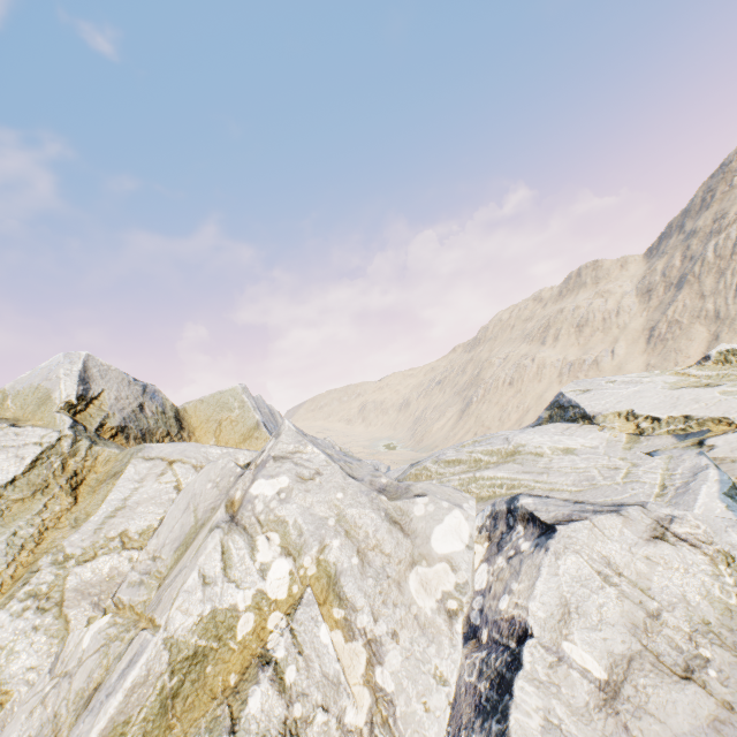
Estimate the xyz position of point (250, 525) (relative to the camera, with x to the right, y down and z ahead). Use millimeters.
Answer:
(-2019, 2689, 6305)

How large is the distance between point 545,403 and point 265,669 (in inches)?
2512

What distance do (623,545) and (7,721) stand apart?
10.9 metres

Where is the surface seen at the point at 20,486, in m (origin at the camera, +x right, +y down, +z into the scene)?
(-9.28, 3.14, 9.81)

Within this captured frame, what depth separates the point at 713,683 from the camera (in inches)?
159

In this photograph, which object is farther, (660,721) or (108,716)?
(108,716)

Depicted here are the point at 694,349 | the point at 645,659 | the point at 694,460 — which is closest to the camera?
the point at 645,659

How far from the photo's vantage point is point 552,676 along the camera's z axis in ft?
13.8

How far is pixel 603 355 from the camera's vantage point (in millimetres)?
60281

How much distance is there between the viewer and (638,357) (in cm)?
5459

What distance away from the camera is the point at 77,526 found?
977 cm

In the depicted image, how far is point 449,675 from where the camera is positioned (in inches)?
164

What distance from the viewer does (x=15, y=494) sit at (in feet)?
31.9

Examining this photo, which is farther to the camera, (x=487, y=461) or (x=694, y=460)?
(x=487, y=461)

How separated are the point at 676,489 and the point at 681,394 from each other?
5.51m

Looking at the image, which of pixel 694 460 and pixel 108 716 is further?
pixel 694 460

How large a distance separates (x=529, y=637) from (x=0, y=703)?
951cm

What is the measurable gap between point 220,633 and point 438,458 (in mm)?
12003

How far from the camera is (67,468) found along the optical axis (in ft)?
35.2

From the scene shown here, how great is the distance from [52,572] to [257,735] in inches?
293

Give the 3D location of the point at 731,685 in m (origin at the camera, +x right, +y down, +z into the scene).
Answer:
(3.94, 3.44, 3.99)

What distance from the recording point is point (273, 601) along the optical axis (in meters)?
5.36

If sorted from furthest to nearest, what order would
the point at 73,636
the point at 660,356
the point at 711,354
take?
1. the point at 660,356
2. the point at 711,354
3. the point at 73,636
